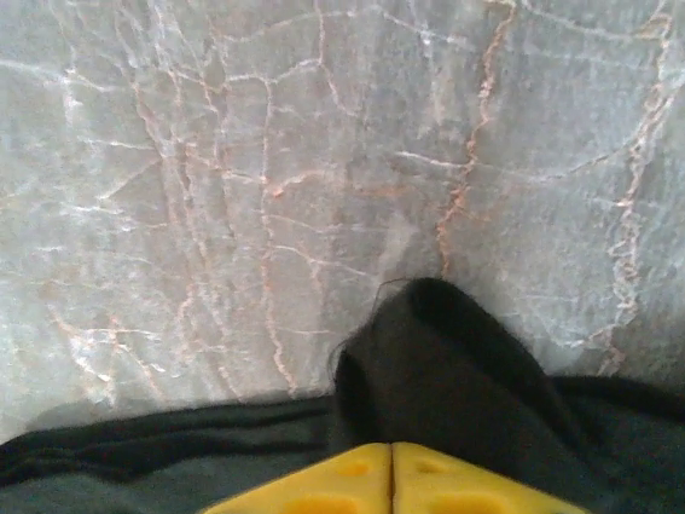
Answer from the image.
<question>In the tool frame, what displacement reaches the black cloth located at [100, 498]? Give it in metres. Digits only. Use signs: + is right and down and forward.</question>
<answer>[-0.079, 0.035, 0.020]</answer>
